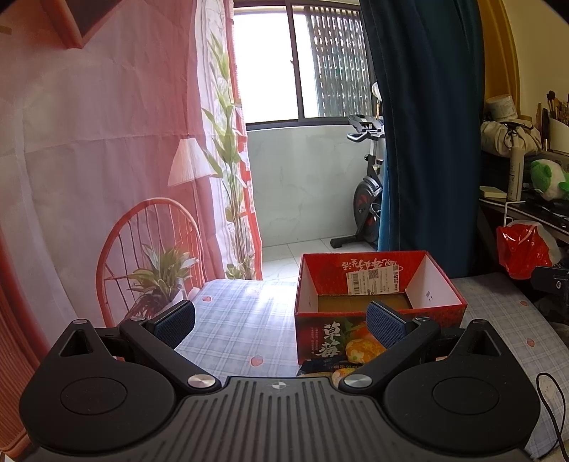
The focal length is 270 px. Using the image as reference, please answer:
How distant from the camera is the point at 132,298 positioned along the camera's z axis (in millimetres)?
479

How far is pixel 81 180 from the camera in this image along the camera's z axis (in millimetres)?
348

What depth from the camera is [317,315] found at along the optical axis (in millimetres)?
411

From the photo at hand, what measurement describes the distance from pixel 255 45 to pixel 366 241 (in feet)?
6.361

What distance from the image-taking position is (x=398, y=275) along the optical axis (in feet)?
1.969

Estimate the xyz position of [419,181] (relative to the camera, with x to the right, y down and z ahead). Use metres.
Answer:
(0.363, -0.153, 0.618)

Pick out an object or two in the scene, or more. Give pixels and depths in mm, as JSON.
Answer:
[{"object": "checked tablecloth", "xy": [242, 320], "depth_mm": 609}, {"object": "exercise bike", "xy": [370, 192], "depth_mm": 1820}, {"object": "colourful packet", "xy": [320, 368], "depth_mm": 419}, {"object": "red open cardboard box", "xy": [441, 284], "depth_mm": 468}]

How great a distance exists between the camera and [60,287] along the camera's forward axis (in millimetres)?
309

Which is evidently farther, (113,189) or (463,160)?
(463,160)

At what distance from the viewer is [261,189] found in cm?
218.3

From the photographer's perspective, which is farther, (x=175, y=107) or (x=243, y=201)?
(x=243, y=201)

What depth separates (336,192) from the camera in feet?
7.450

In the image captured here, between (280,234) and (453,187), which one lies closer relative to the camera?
(453,187)

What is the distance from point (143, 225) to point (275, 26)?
2.280 m

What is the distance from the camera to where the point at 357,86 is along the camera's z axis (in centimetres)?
211.9

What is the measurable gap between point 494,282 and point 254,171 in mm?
1880

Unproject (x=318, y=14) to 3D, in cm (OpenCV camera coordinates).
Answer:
(35.6, -211.0, 179.5)

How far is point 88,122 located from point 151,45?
289 mm
